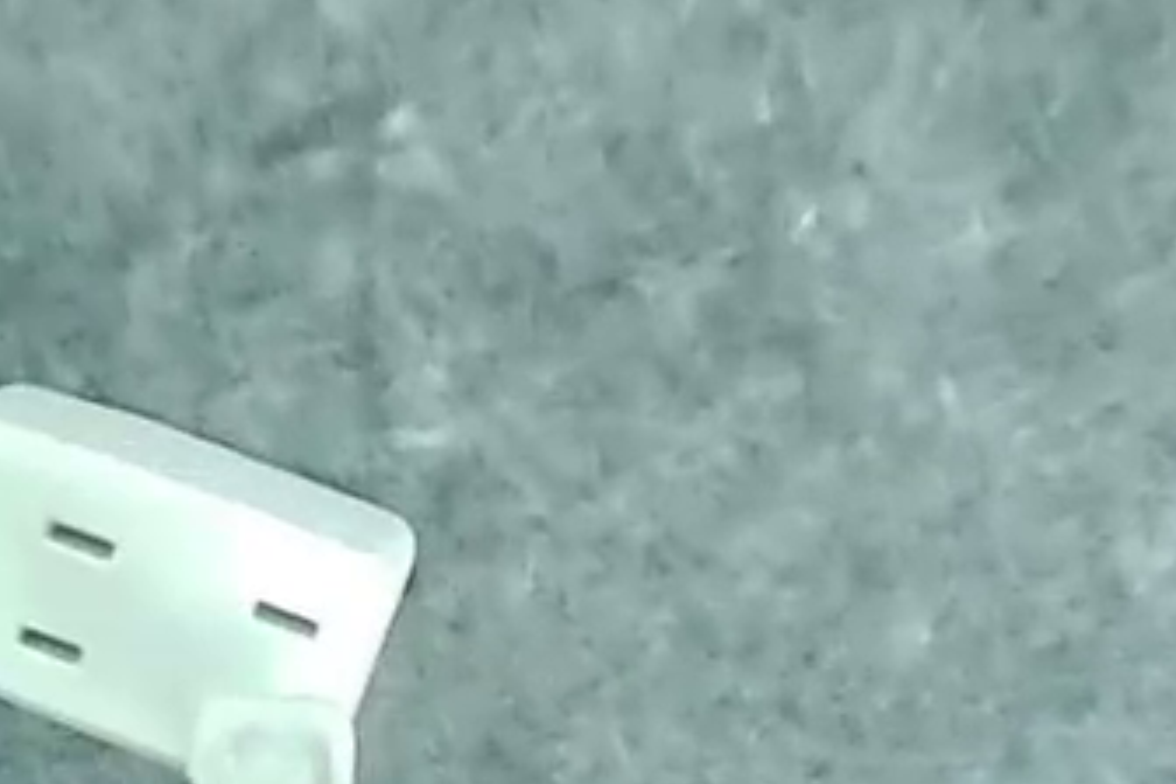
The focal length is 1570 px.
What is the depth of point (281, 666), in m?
0.15
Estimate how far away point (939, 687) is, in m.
0.16
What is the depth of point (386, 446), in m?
0.17
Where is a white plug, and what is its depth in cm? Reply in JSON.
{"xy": [106, 568], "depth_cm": 15.5}
